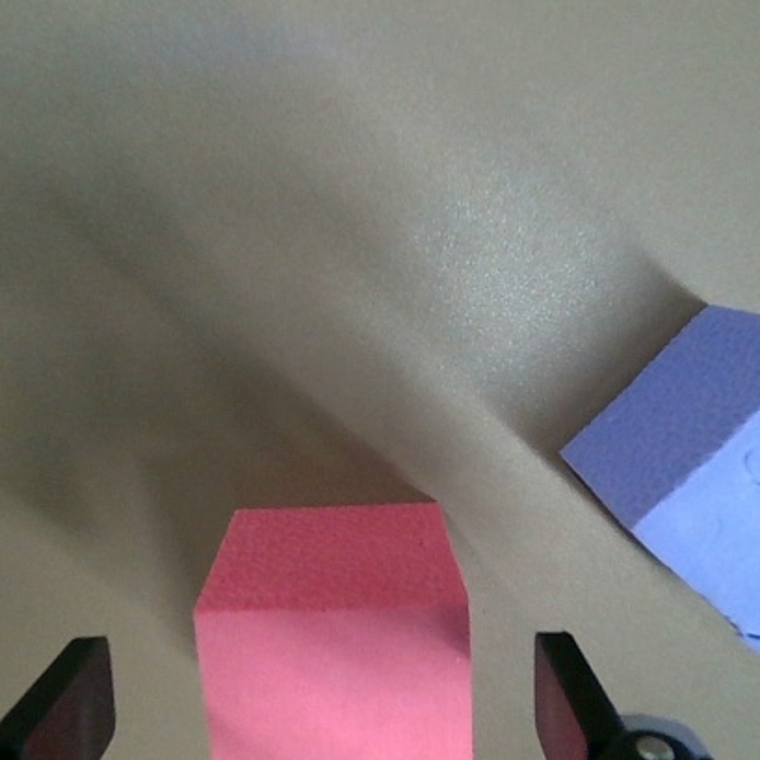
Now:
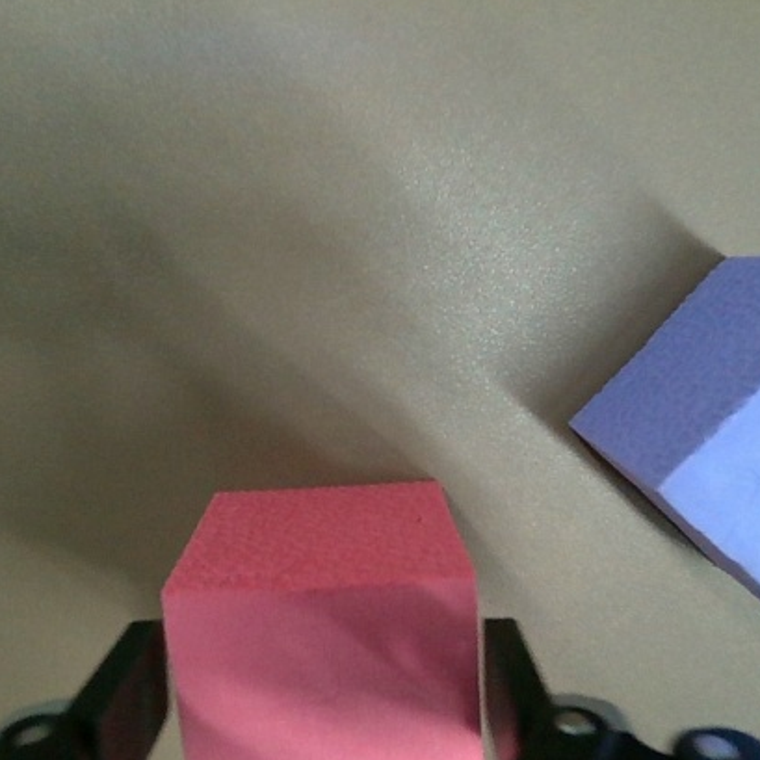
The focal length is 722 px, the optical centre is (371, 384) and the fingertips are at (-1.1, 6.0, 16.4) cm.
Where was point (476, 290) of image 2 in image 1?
[477, 331]
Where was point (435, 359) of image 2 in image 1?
[437, 391]
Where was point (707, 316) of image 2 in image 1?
[686, 364]
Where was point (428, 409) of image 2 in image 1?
[429, 435]
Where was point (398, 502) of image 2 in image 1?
[402, 524]
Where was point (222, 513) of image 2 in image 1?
[242, 532]
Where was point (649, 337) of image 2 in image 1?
[635, 376]
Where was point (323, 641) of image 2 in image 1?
[334, 657]
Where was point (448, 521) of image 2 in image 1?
[447, 545]
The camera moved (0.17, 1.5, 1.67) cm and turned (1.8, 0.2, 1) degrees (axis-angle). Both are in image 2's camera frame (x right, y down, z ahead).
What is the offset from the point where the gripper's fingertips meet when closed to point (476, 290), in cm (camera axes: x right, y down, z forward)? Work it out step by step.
Same point in image 1: (477, 331)
Lens distortion: small
Without the rotation = (477, 331) rotated by (-1.8, -0.2, -1) degrees = (473, 352)
Disparity in y = 352 - 290 = 62 px
Pixels from centre = 352 - 384 = -32 px
Depth = (focal length * move down - pixels from centre * move ahead) / disparity = (722 * 1.5 - (-32) * 1.67) / 62 = (1083 - (-53.44)) / 62 = 1136.44 / 62 = 18.3 cm
Right of the camera = (x - centre x) * depth / focal length = (476 - 371) * 18.3 / 722 = 2.7 cm
Down from the camera = (y - centre y) * depth / focal length = (290 - 384) * 18.3 / 722 = -2.4 cm
Offset = (right, down, depth) - fingertips = (2.7, -2.4, 18.3) - (-1.1, 6.0, 16.4) = (3.8, -8.4, 1.9) cm
Is that point where the fingertips would close? no
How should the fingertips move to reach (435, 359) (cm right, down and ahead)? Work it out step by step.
Same point in image 1: (437, 391)
Lens distortion: small
Without the rotation = (437, 391) rotated by (-1.8, -0.2, -1) degrees = (435, 413)
Disparity in y = 413 - 359 = 54 px
Pixels from centre = 413 - 384 = 29 px
Depth = (focal length * move down - pixels from centre * move ahead) / disparity = (722 * 1.5 - 29 * 1.67) / 54 = (1083 - 48.43) / 54 = 1034.57 / 54 = 19.2 cm
Right of the camera = (x - centre x) * depth / focal length = (435 - 371) * 19.2 / 722 = 1.7 cm
Down from the camera = (y - centre y) * depth / focal length = (359 - 384) * 19.2 / 722 = -0.7 cm
Offset = (right, down, depth) - fingertips = (1.7, -0.7, 19.2) - (-1.1, 6.0, 16.4) = (2.8, -6.7, 2.8) cm
Is that point where the fingertips would close? no
